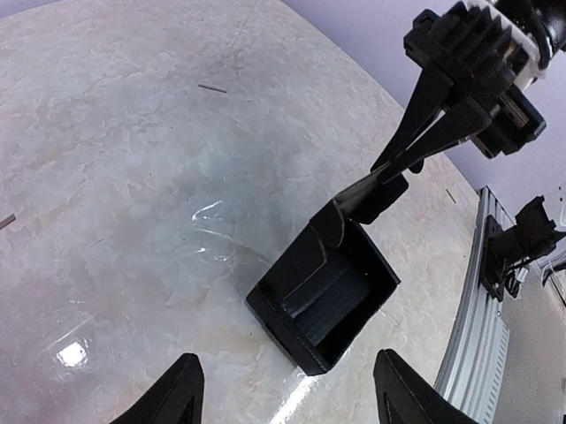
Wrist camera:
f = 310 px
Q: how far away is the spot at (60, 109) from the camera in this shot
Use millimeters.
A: 235 millimeters, roughly.
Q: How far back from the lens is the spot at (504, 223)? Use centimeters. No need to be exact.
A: The depth is 60 centimeters.
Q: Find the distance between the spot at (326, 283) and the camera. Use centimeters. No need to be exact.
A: Somewhere near 27 centimeters.
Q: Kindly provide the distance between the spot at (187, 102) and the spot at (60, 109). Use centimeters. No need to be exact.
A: ~14 centimeters
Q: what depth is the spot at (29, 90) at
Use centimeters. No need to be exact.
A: Maybe 22 centimeters.
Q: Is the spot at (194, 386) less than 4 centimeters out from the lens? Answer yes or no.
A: No
